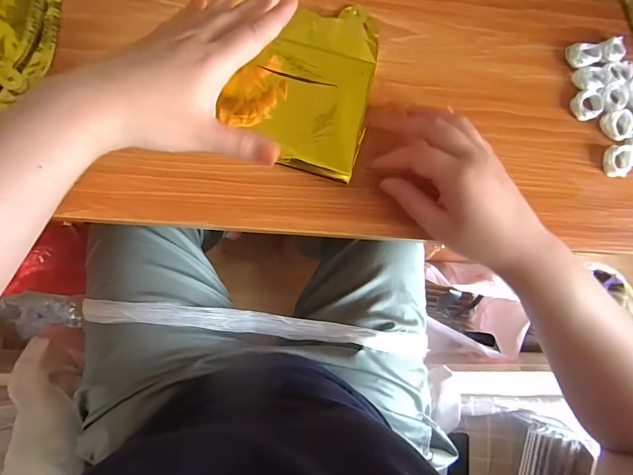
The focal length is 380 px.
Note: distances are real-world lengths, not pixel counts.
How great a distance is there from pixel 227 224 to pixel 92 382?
0.335 meters

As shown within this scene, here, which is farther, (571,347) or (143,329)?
(143,329)

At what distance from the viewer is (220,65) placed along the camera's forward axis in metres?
0.256

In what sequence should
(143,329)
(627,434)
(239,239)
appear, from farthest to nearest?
(239,239) > (143,329) > (627,434)

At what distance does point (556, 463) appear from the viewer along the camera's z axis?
1.896ft

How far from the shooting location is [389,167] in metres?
0.317

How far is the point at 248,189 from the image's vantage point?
32.5 cm

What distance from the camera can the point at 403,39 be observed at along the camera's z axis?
0.361 m

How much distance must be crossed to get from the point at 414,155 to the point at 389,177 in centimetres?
2.6

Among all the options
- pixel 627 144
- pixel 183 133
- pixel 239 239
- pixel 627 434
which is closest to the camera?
pixel 183 133

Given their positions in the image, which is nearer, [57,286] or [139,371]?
[139,371]

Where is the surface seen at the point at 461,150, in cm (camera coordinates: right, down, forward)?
(10.9, -6.5, 28.4)

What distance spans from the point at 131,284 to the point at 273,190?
28.8cm

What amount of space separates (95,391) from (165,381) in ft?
0.318

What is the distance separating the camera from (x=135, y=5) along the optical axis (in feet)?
1.083

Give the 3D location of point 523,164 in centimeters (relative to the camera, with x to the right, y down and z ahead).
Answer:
(21.1, -7.5, 38.7)

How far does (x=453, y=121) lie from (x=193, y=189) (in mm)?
218

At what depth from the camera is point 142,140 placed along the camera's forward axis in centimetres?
24.7

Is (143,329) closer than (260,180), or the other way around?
(260,180)

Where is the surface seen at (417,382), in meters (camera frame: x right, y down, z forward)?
(0.147, 0.211, 0.554)

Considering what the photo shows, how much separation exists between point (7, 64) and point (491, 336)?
3.102 ft

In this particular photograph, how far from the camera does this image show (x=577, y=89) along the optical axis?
1.241ft

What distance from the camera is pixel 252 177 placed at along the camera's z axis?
0.326 meters
